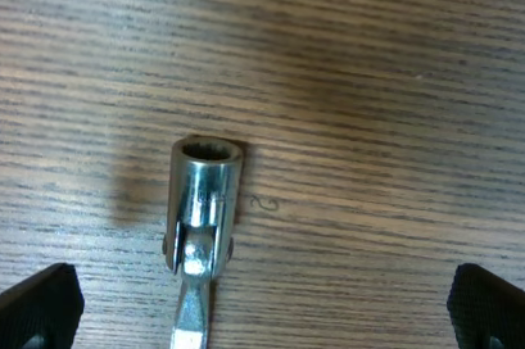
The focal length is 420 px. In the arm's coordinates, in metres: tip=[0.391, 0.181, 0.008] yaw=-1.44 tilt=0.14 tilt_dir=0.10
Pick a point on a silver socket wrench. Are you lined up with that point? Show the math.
Silver socket wrench: at (200, 207)
Spot straight below the gripper: (265, 235)
Gap right in the image ≈ -0.015 m
Gap up in the image ≈ 0.017 m
Image right, in the arm's axes = (cos(yaw), sin(yaw)) = (cos(-1.44), sin(-1.44)) = (0.130, -0.991)
Image up, in the arm's axes = (-sin(yaw), cos(yaw)) = (0.991, 0.130)
Move = gap right · image right + gap up · image up = -0.015 · (0.130, -0.991) + 0.017 · (0.991, 0.130) = (0.015, 0.017) m
Goal = tip + move = (0.391, 0.181) + (0.015, 0.017) = (0.406, 0.198) m
Distance to move = √(0.015² + 0.017²) = 0.023 m
Lined up (within 0.02 m)? 0.023 ≥ 0.02, so no
